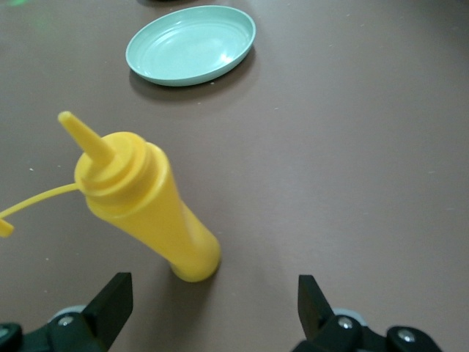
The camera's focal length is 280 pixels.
(1) How far left/right must the TCP travel to sit in line with the yellow squeeze bottle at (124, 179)?
1: right 42 mm
2: left 42 mm
Solution: 2: left 42 mm
(2) Left or right of the claw is the round mint-green plate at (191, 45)?
1: left
2: right
Solution: 1: left
(3) the depth at the yellow squeeze bottle?
1: 84 mm
2: 134 mm
Solution: 2: 134 mm
(4) How far forward of the tool tip is the round mint-green plate, along the tool axis?
1: 544 mm
2: 939 mm
3: 315 mm
4: 1621 mm
Solution: 3: 315 mm
